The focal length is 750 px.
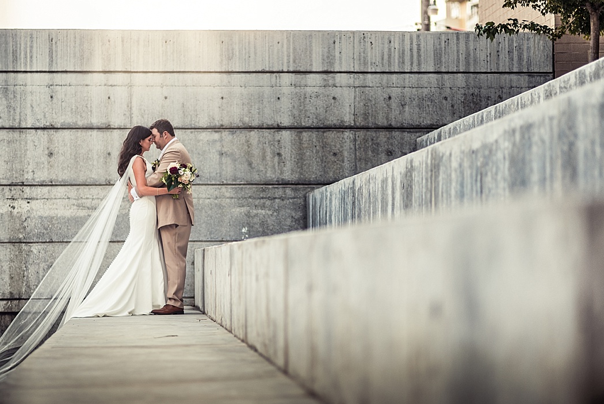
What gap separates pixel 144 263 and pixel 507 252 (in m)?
7.24

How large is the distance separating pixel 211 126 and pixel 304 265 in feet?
29.4

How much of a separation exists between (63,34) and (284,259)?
9.48 m

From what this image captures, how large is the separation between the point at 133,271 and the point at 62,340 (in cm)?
295

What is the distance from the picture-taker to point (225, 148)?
1178 centimetres

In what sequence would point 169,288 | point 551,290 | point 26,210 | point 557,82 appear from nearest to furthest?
point 551,290 < point 557,82 < point 169,288 < point 26,210

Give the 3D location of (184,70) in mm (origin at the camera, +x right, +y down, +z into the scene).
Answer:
(-1832, -2057, 11811)

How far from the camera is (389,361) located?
2.06 meters

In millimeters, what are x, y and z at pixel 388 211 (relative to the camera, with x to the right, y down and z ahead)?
(770, 84, 6718)

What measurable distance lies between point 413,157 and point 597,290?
4.81 meters

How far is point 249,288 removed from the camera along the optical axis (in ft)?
14.8

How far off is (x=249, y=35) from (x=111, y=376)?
357 inches

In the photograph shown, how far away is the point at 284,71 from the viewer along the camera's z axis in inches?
468

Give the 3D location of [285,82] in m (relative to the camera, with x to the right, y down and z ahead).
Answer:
(-0.27, -1.88, 11.87)

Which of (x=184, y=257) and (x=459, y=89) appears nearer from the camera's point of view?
(x=184, y=257)

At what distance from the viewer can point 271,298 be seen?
3.73m

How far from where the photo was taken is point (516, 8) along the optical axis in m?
15.3

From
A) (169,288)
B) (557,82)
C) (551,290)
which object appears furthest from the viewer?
(169,288)

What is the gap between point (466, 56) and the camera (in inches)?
472

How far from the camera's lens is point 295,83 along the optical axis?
11872 mm

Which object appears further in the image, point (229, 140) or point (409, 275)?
point (229, 140)

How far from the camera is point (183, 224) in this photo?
8409 mm

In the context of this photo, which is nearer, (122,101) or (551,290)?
(551,290)
